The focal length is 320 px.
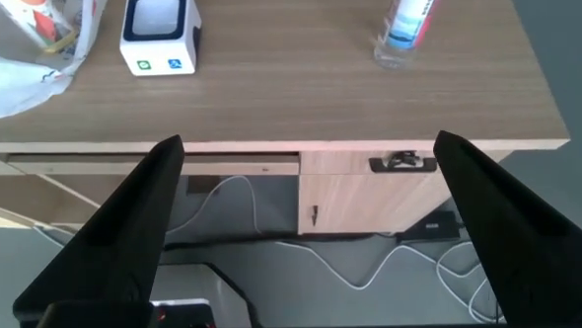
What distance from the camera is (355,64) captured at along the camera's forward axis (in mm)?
494

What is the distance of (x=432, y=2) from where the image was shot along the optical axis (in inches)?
14.82

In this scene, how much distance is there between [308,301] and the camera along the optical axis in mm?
1057

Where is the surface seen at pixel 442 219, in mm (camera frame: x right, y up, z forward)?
(526, -194, 1133)

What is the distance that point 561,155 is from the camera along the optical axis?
1259mm

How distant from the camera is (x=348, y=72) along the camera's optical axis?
0.488 meters

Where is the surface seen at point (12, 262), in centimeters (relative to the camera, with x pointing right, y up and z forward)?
(-96.6, -34.1, 108.0)

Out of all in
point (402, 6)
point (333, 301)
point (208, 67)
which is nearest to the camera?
point (402, 6)

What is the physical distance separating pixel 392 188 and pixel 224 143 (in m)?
0.376

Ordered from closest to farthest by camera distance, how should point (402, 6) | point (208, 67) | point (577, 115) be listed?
point (402, 6) < point (208, 67) < point (577, 115)

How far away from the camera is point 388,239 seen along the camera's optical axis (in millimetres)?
1147

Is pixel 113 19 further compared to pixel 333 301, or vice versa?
pixel 333 301

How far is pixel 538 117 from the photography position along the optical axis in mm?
462

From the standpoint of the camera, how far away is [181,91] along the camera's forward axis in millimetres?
472

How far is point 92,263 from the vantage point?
7.0cm

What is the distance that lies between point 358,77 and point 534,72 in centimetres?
27.1

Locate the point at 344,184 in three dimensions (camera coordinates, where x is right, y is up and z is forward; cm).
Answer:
(10.5, -3.9, 63.5)

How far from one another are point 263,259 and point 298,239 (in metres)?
0.137

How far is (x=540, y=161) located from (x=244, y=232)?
1153 millimetres

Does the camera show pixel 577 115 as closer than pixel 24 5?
No

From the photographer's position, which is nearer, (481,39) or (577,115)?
(481,39)

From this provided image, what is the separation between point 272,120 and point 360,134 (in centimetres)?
12.3

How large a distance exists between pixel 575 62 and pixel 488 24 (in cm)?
130.2
